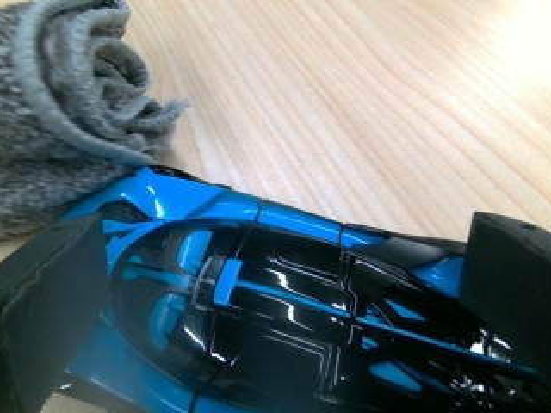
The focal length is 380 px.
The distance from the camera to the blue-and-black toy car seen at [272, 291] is 8.4 cm.
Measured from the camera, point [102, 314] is 8.7 cm away.
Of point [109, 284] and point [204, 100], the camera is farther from point [204, 100].
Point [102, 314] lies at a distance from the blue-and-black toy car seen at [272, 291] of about 4.1 cm.
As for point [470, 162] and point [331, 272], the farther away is point [470, 162].
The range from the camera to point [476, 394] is 8.3 cm.
